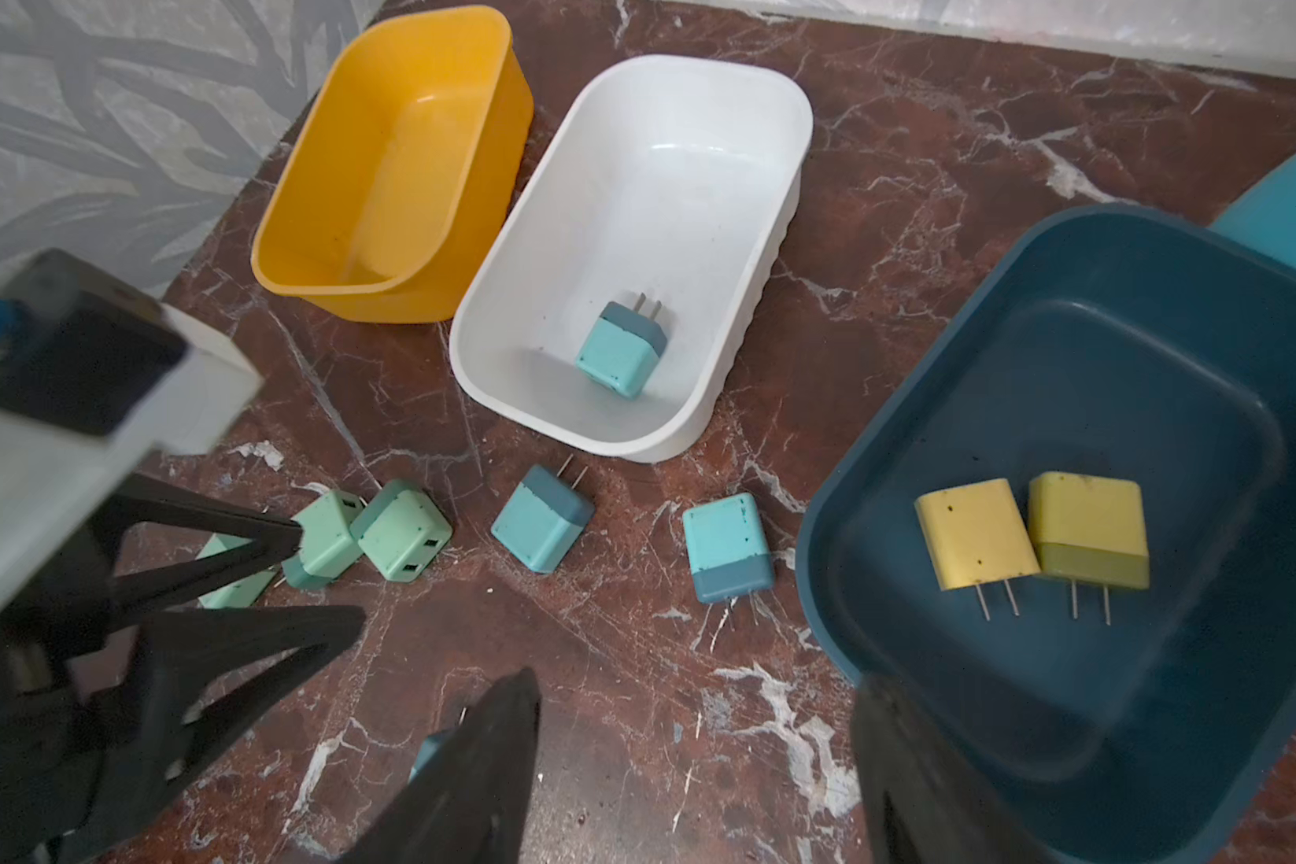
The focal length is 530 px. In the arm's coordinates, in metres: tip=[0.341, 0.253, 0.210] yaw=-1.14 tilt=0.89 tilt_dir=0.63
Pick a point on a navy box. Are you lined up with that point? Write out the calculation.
Navy box: pixel (1178, 329)
Spot straight below the gripper: (783, 661)
Gap right in the image ≈ 0.210 m
Gap up in the image ≈ 0.149 m
Image right, in the arm's axes = (cos(yaw), sin(yaw)) = (cos(-1.14), sin(-1.14)) = (0.418, -0.909)
Image up, in the arm's axes = (-sin(yaw), cos(yaw)) = (0.909, 0.418)
Move = gap right × image right + gap up × image up = 0.210 × (0.418, -0.909) + 0.149 × (0.909, 0.418) = (0.223, -0.129) m
New position = tip + move = (0.341, 0.253) + (0.223, -0.129) = (0.564, 0.124) m
Distance to move = √(0.223² + (-0.129)²) = 0.258 m
Lined up (within 0.02 m)? 0.258 ≥ 0.02, so no
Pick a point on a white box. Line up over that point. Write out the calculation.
White box: pixel (687, 167)
Spot straight below the gripper: (783, 661)
Gap right in the image ≈ -0.053 m
Gap up in the image ≈ 0.311 m
Image right, in the arm's axes = (cos(yaw), sin(yaw)) = (cos(-1.14), sin(-1.14)) = (0.418, -0.909)
Image up, in the arm's axes = (-sin(yaw), cos(yaw)) = (0.909, 0.418)
Move = gap right × image right + gap up × image up = -0.053 × (0.418, -0.909) + 0.311 × (0.909, 0.418) = (0.261, 0.178) m
New position = tip + move = (0.341, 0.253) + (0.261, 0.178) = (0.602, 0.431) m
Distance to move = √(0.261² + 0.178²) = 0.316 m
Lined up before moving (within 0.02 m)? 0.316 ≥ 0.02, so no
